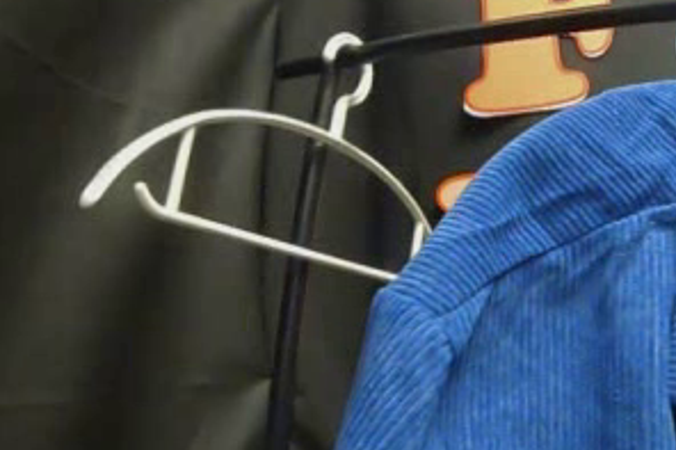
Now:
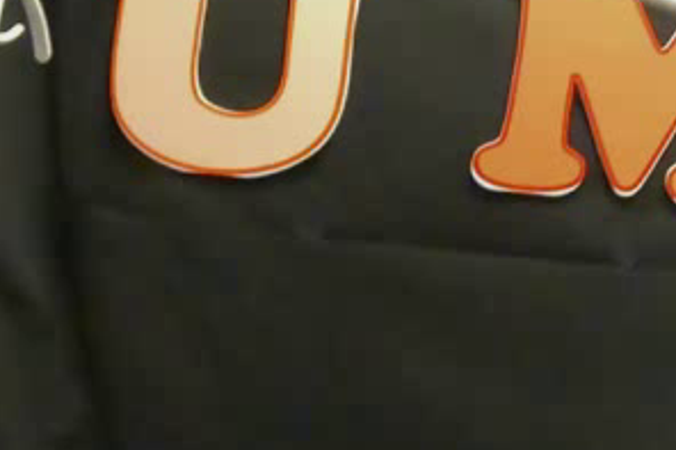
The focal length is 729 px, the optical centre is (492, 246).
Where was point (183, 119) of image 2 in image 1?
hidden
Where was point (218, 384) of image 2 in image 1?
out of view
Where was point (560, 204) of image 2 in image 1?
out of view
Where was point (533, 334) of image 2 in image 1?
out of view
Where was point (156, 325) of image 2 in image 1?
out of view
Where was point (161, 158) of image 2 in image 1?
hidden
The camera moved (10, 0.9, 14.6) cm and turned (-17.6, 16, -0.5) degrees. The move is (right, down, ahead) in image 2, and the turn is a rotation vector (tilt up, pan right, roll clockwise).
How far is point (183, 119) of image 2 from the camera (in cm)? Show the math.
In image 1: hidden, so can't triangulate
Depth by eye ≈ 77.1 cm
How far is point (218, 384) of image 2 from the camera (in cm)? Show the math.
In image 1: out of view, so can't triangulate
Depth by eye ≈ 84.9 cm
